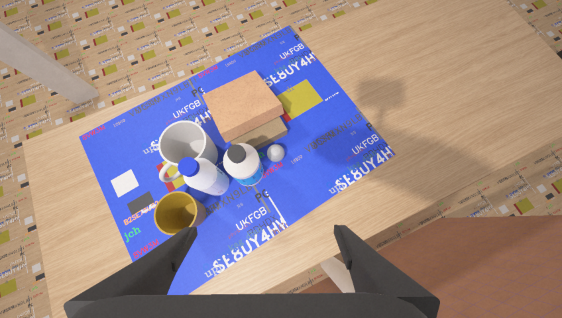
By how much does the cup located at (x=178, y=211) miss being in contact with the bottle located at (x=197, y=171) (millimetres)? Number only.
15
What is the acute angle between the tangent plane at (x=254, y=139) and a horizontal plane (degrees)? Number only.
0
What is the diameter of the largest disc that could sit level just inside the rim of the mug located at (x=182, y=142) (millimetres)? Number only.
86
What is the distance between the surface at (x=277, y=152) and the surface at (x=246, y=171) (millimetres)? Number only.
110
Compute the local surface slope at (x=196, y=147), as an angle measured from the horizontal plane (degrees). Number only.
0
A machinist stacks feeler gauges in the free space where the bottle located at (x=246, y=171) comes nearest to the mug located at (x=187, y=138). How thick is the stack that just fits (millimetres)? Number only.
44
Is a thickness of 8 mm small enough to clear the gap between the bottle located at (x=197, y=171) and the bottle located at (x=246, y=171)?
Yes
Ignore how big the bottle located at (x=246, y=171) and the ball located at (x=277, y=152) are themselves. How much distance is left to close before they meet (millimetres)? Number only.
20
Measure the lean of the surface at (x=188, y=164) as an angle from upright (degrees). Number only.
90
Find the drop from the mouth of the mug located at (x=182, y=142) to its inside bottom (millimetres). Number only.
92
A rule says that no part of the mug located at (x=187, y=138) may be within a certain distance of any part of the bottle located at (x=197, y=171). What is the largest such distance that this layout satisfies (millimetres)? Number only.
6
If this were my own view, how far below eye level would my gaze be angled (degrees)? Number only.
75
